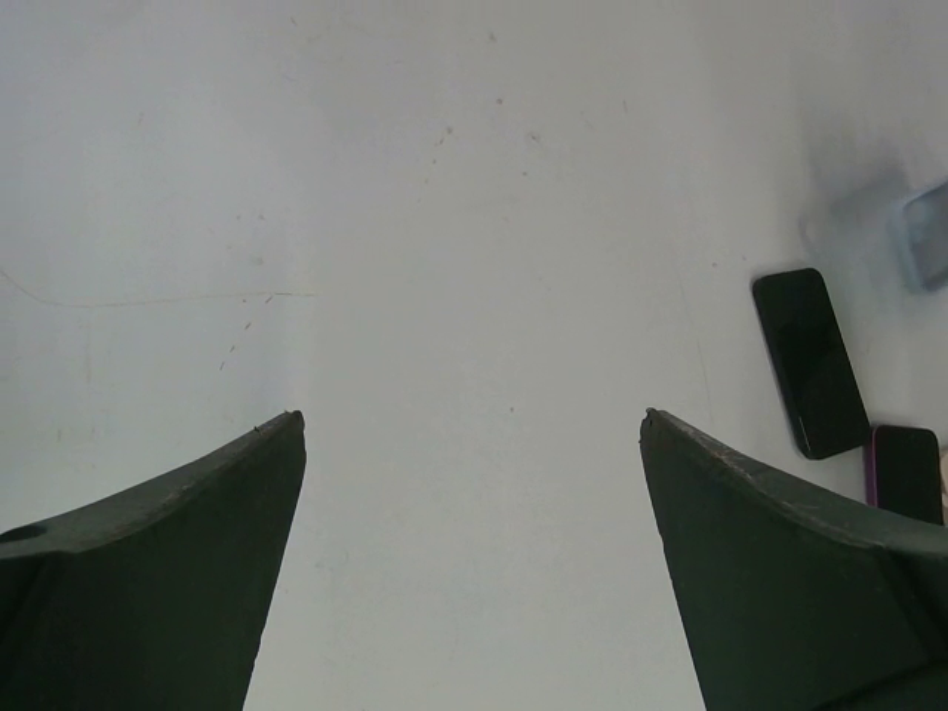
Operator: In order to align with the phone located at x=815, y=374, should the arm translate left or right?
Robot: Right, that's it.
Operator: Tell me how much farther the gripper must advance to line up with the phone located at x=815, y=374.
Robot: 18.8cm in the pointing direction.
